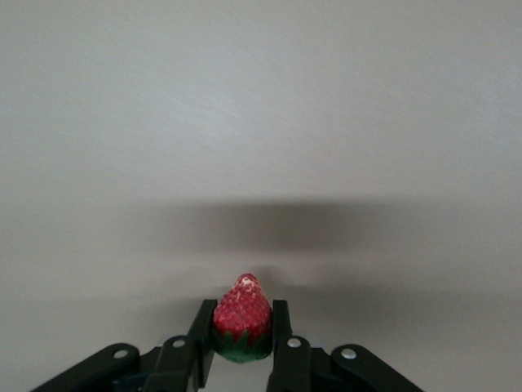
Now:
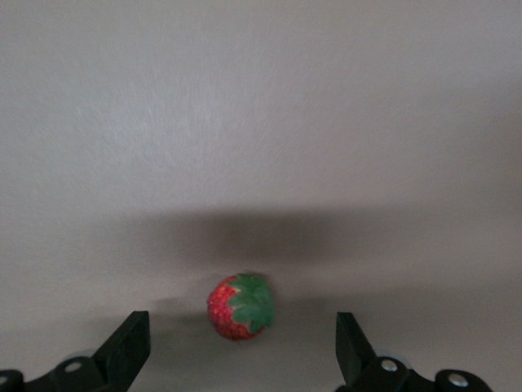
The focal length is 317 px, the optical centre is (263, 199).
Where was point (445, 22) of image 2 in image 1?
out of view
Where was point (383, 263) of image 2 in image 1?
[448, 270]
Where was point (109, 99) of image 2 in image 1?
[207, 105]
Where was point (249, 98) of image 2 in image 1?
[332, 108]
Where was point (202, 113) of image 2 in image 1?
[288, 121]
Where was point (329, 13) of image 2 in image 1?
[416, 27]
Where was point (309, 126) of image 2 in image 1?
[387, 137]
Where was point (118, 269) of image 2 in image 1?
[205, 255]
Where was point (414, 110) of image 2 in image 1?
[494, 124]
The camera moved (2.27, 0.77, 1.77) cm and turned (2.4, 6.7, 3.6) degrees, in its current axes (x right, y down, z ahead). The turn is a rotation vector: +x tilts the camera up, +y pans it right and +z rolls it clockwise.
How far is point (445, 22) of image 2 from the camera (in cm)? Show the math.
Same point in image 1: out of view, so can't triangulate
Estimated depth: about 18.2 cm
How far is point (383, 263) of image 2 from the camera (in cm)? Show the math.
Same point in image 1: (448, 270)
Lens distortion: small
Without the rotation = (448, 270) rotated by (-2.4, -6.7, -3.6) degrees = (407, 269)
Parallax in x = 407 - 383 = 24 px
Pixels from centre = 407 - 263 = 144 px
Depth = (focal length * move right - pixels from centre * move ahead) / parallax = (317 * 2.27 - 144 * 1.77) / 24 = (719.59 - 254.88) / 24 = 464.71 / 24 = 19.4 cm
